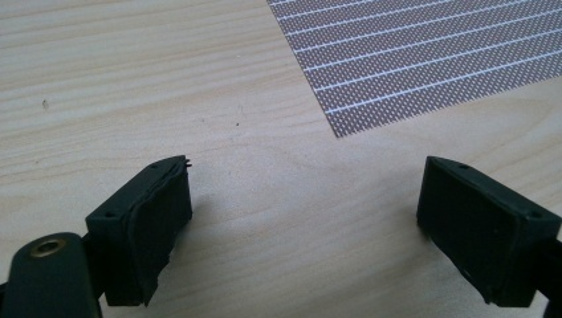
**Question:** Which lies at the greater depth: the spot at pixel (x=399, y=296) or the spot at pixel (x=404, y=109)?
**Answer:** The spot at pixel (x=404, y=109) is more distant.

**Question:** Compute the depth of the spot at pixel (x=525, y=76) in camera coordinates.
**Answer:** Close to 13.0 centimeters.

**Question:** what is distance of the spot at pixel (x=463, y=98) to the camera
**Answer:** I'd say 12.3 centimeters.

**Question:** Find how much deeper the spot at pixel (x=191, y=102) is than the spot at pixel (x=155, y=229) in this image.
**Answer:** Around 5.5 centimeters, I think.

**Question:** Using depth, how far is the spot at pixel (x=463, y=98) from the spot at pixel (x=191, y=102)?
**Answer:** Straight line: 11.7 centimeters.

**Question:** Camera-to-spot at pixel (x=431, y=102) range?
**Answer:** That's 12.2 centimeters.

